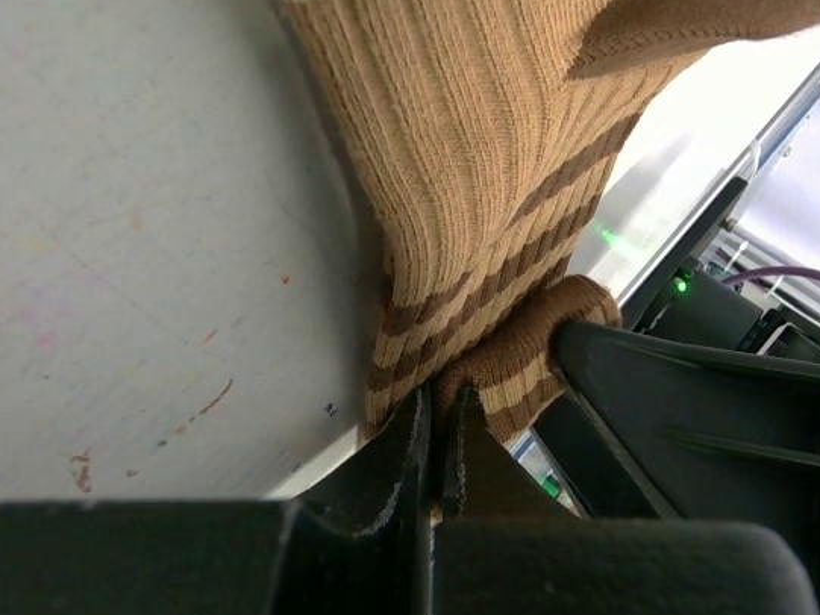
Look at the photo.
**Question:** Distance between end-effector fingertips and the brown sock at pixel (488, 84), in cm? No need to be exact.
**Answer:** 9

